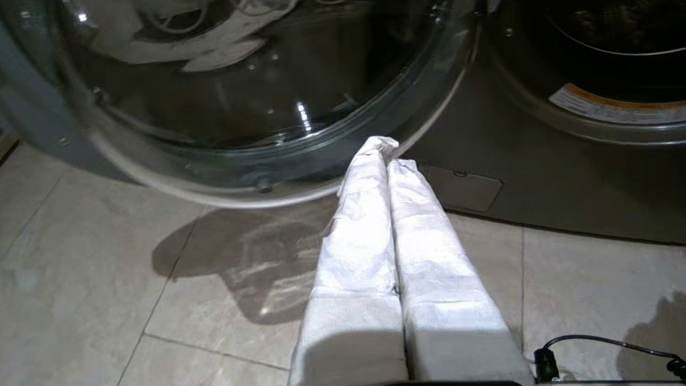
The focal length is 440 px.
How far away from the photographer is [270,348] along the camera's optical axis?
810 millimetres

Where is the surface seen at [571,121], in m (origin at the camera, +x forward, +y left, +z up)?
(0.691, -0.359, 0.114)

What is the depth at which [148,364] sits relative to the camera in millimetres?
792

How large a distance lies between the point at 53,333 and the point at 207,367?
305mm

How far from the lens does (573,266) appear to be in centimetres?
90.6

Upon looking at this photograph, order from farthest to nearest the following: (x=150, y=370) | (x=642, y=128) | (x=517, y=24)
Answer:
1. (x=150, y=370)
2. (x=642, y=128)
3. (x=517, y=24)

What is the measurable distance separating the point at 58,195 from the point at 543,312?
106.4cm

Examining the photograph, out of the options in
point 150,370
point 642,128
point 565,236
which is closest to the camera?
point 642,128

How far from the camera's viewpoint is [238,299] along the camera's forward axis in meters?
0.860

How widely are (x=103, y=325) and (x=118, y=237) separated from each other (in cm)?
19.0

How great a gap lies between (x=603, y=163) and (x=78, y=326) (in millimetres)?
992

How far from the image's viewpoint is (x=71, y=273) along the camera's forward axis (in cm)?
88.7

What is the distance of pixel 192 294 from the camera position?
0.866 meters

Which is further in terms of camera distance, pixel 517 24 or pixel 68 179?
pixel 68 179

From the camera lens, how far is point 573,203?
0.845 meters

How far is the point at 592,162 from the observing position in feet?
2.441

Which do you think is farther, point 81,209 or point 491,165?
point 81,209

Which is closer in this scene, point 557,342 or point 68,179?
point 557,342

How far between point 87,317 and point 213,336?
250mm

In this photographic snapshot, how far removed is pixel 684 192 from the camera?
30.74 inches

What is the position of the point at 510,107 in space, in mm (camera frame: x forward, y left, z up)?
(677, -256, 132)

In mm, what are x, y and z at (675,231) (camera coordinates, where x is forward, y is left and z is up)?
(890, -676, -78)

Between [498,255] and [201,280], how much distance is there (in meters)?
0.609
